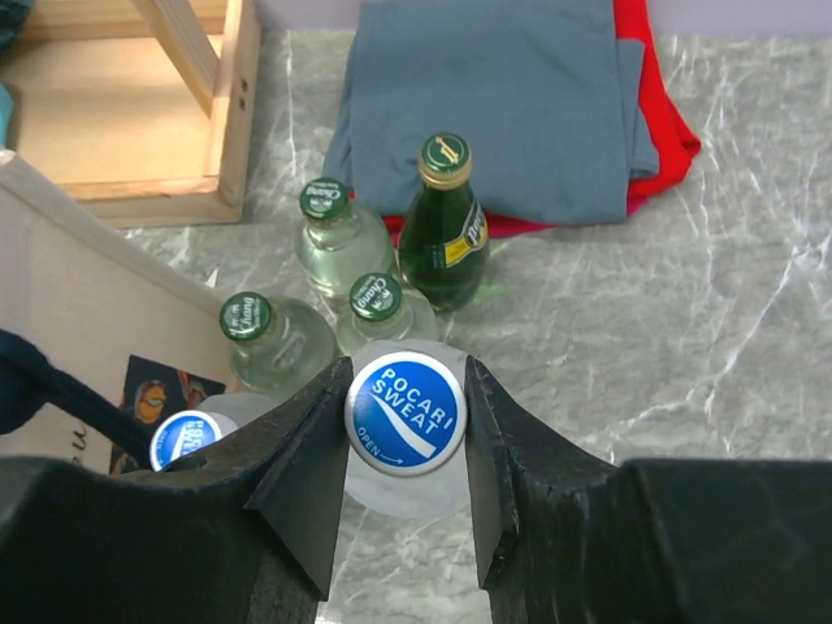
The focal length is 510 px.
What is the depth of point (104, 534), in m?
0.04
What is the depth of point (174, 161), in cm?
48.3
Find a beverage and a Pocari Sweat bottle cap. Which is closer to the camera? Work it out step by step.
Beverage: at (443, 243), depth ≈ 32.3 cm
Pocari Sweat bottle cap: at (406, 415), depth ≈ 12.6 cm
Comparison: 12.6 < 32.3
Answer: Pocari Sweat bottle cap
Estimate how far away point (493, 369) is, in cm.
42.0
